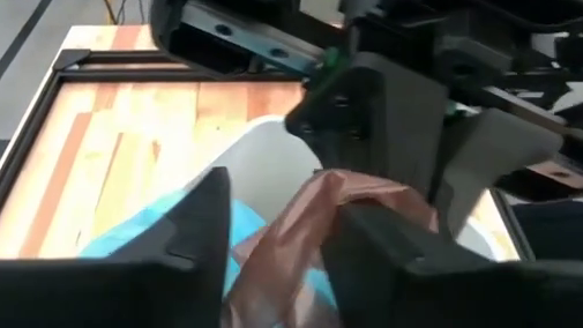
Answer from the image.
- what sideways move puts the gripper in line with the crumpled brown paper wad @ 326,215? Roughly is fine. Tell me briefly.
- 10 mm to the right, roughly.
